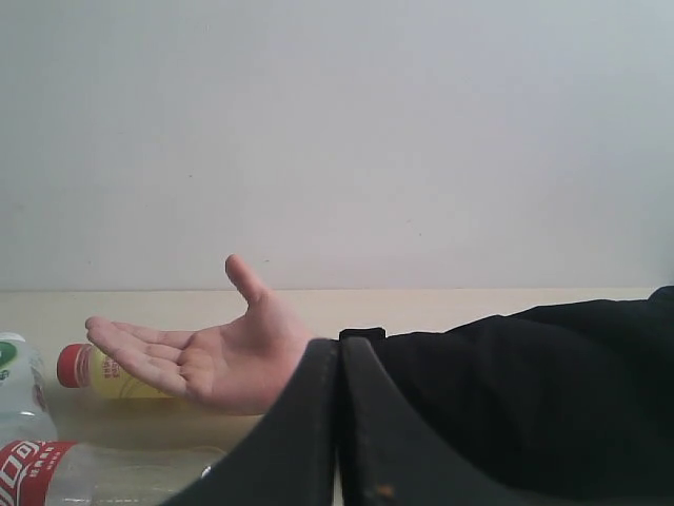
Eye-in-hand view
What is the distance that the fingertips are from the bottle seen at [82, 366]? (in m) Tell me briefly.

Estimated at 0.440 m.

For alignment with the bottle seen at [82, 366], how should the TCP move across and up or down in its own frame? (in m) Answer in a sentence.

To line the gripper up with the bottle seen at [82, 366] in its own frame, it should move 0.229 m left and 0.211 m down.

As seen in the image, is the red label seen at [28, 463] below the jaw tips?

Yes.

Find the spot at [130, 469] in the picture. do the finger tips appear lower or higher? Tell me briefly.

In the picture, the finger tips appear higher than the spot at [130, 469].

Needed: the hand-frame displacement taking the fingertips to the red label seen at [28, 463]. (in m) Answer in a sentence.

It needs 0.199 m left, 0.190 m down and 0.171 m forward.

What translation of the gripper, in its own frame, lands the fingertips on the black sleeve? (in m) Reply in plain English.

0.110 m right, 0.095 m down and 0.113 m forward from the fingertips.

